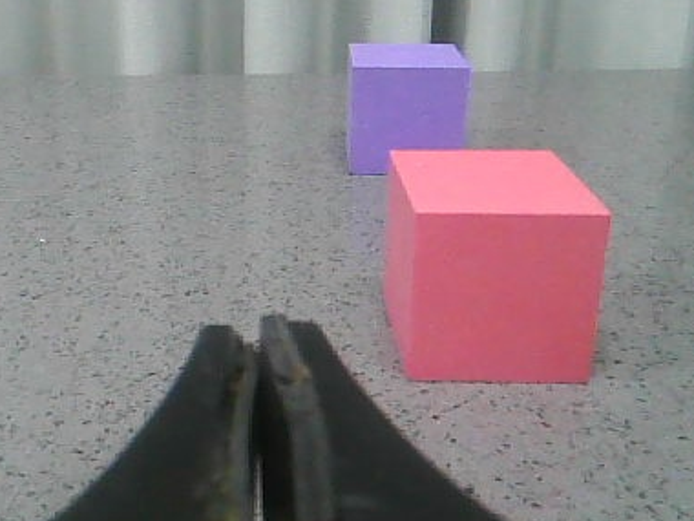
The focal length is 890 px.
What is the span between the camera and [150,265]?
14.72 inches

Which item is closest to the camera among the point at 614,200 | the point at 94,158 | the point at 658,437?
the point at 658,437

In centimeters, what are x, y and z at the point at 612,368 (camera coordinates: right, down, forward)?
(8.9, 3.6, 32.0)

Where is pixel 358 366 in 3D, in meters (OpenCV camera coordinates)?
(0.004, 0.036, 0.311)

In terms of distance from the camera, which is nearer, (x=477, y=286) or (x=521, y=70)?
(x=477, y=286)

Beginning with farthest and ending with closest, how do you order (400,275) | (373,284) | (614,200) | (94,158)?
(94,158) → (614,200) → (373,284) → (400,275)

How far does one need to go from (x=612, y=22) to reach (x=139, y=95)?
38.4cm

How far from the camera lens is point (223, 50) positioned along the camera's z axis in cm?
70.4

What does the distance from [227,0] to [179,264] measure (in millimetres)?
373

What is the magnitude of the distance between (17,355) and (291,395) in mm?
236

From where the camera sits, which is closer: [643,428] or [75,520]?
[75,520]

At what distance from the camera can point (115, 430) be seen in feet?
0.891

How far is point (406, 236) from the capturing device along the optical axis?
301mm

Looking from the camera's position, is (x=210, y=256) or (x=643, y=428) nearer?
(x=643, y=428)

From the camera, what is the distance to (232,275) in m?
0.370

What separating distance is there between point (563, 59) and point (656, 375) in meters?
0.490

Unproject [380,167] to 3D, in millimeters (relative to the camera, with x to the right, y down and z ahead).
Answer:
(18, -50, 485)

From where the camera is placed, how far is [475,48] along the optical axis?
71.8 cm

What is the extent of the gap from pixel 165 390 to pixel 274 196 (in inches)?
6.95

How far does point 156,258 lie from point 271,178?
0.371 feet

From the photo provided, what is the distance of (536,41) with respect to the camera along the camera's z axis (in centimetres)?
73.6

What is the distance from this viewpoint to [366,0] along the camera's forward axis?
27.46 inches

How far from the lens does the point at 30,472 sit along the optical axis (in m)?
0.253
